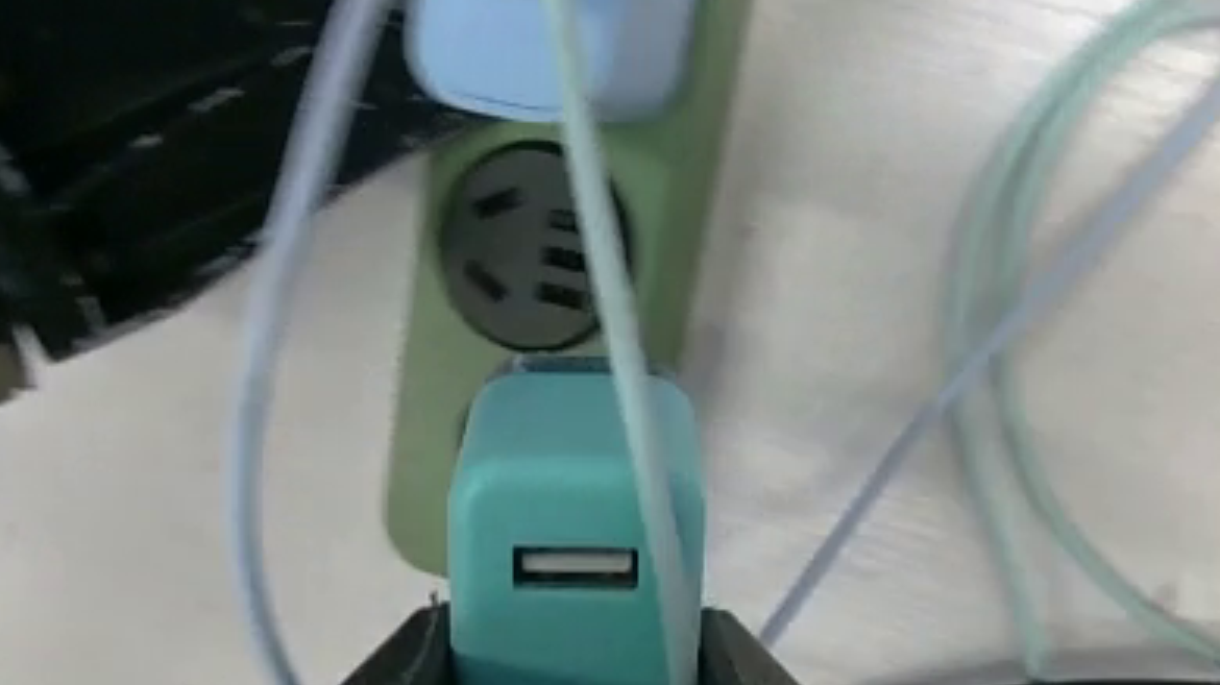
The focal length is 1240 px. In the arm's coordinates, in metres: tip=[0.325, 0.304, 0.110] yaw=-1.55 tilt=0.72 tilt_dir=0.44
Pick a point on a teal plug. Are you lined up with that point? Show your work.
Teal plug: pixel (558, 645)
Spot straight below the gripper: (576, 639)
Error right in the image ≈ 0.004 m
Error up in the image ≈ 0.006 m
Image right, in the arm's axes = (cos(yaw), sin(yaw)) = (cos(-1.55), sin(-1.55)) = (0.021, -1.000)
Image up, in the arm's axes = (-sin(yaw), cos(yaw)) = (1.000, 0.021)
Move = error right × image right + error up × image up = 0.004 × (0.021, -1.000) + 0.006 × (1.000, 0.021) = (0.006, -0.004) m
Target = tip + move = (0.325, 0.304) + (0.006, -0.004) = (0.331, 0.300) m
Length of the move = √(0.006² + (-0.004)²) = 0.007 m
Lined up (within 0.02 m)? 0.007 < 0.02, so yes
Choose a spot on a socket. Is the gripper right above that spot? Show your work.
Socket: pixel (664, 161)
Spot straight below the gripper: (576, 639)
Error right in the image ≈ -0.011 m (measured in the arm's xy plane; from this camera angle, the point appears right of the landing spot)
Error up in the image ≈ 0.058 m
Image right, in the arm's axes = (cos(yaw), sin(yaw)) = (cos(-1.55), sin(-1.55)) = (0.021, -1.000)
Image up, in the arm's axes = (-sin(yaw), cos(yaw)) = (1.000, 0.021)
Move = error right × image right + error up × image up = -0.011 × (0.021, -1.000) + 0.058 × (1.000, 0.021) = (0.058, 0.012) m
Target = tip + move = (0.325, 0.304) + (0.058, 0.012) = (0.383, 0.316) m
Length of the move = √(0.058² + 0.012²) = 0.059 m
Lined up (within 0.02 m)? 0.059 ≥ 0.02, so no
